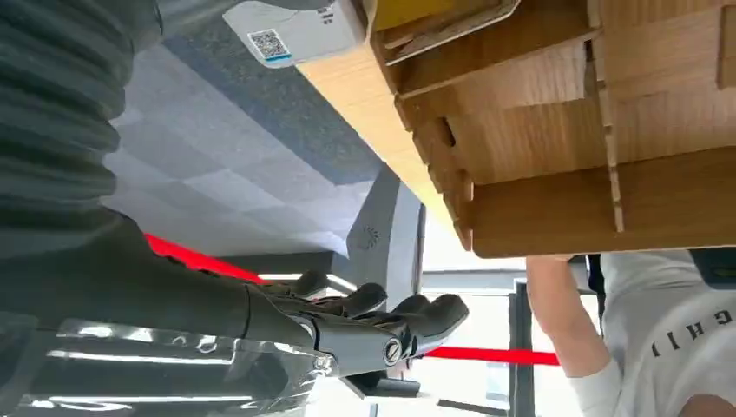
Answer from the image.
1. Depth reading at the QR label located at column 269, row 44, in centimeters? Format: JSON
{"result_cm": 25.6}
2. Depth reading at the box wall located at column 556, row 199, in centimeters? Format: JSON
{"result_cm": 26.2}
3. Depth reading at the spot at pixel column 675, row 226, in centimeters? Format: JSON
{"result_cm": 21.8}
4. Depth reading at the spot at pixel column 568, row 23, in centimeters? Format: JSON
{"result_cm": 17.1}
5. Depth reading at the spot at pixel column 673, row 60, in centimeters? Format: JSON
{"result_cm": 18.8}
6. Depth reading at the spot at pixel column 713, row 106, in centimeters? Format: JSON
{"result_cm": 20.7}
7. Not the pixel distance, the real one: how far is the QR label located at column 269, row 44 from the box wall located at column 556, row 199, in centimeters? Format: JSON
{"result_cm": 22.6}
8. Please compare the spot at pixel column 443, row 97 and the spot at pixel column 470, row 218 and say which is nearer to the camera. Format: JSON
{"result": "spot at pixel column 443, row 97"}
